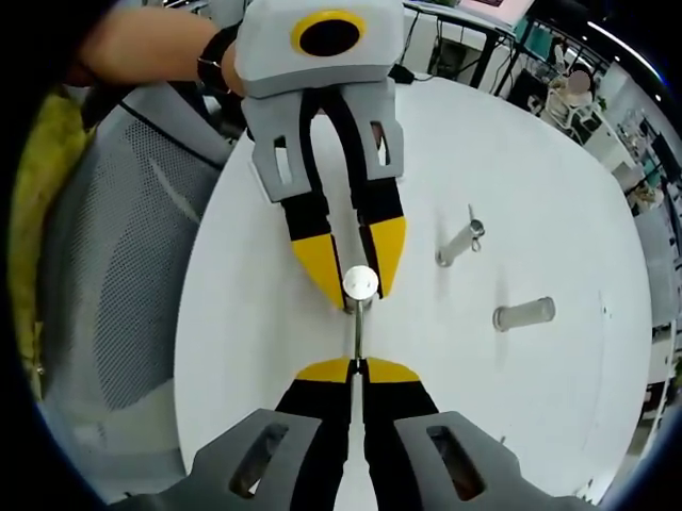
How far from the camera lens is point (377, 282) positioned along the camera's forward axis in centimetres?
12.8

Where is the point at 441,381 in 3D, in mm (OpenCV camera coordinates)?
(74, 101, 157)

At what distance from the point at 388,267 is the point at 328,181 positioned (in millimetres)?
133

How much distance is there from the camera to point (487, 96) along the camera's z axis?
0.330 m

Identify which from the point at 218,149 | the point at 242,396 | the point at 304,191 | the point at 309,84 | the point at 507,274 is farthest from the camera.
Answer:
the point at 218,149

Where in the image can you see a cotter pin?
(357, 332)

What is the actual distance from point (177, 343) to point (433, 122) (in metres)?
0.408

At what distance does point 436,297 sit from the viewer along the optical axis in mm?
182

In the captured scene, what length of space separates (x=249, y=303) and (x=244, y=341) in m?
0.032

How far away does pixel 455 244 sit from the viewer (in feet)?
0.533

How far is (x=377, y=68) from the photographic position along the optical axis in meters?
0.075

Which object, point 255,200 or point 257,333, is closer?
point 257,333

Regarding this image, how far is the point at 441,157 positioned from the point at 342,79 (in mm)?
202

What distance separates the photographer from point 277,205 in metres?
0.206

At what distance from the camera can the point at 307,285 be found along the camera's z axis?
182mm

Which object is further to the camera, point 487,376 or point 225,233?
point 225,233

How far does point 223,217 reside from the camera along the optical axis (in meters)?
0.200

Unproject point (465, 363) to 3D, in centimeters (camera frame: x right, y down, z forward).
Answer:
(9.8, 9.0, 16.3)
